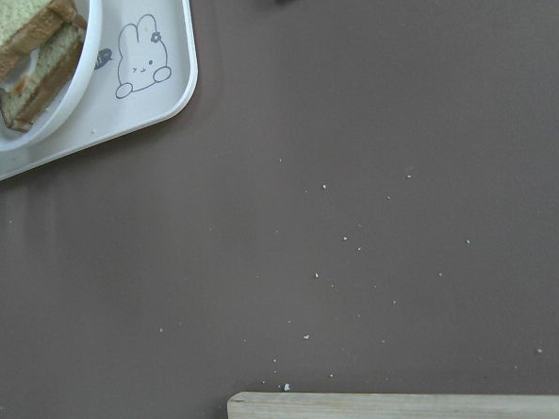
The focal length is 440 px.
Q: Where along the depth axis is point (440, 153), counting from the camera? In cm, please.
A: 25.8
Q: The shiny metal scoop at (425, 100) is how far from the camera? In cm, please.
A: not visible
